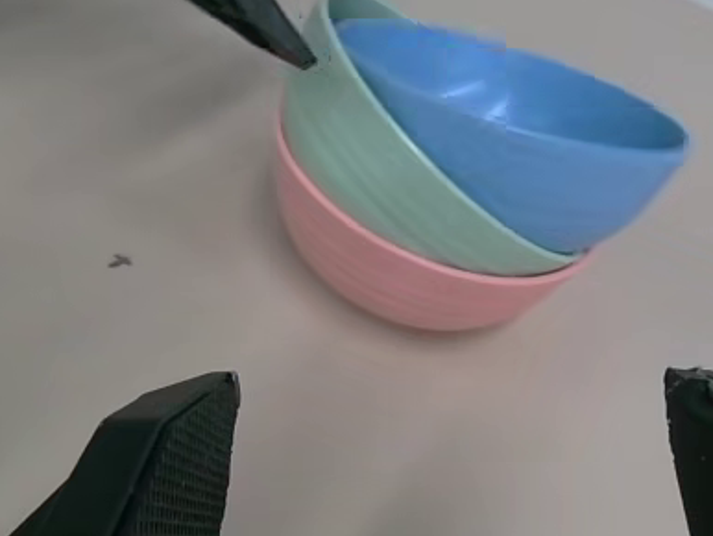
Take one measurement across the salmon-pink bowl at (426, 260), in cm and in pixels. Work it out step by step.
Actual size ≈ 9.7 cm
Edges: (278, 196), (530, 306)
Apparent size = √((530 − 278)² + (306 − 196)²) = 275 px
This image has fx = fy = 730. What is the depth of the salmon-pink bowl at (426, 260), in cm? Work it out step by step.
Distance = focal length × actual size ÷ apparent size = 730 × 9.7 ÷ 275 = 25.7 cm
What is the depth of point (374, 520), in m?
0.224
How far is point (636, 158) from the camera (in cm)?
22.1
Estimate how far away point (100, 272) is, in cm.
26.4
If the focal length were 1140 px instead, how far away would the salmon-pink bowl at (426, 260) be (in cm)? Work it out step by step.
Distance = focal length × actual size ÷ apparent size = 1140 × 9.7 ÷ 275 = 40.2 cm
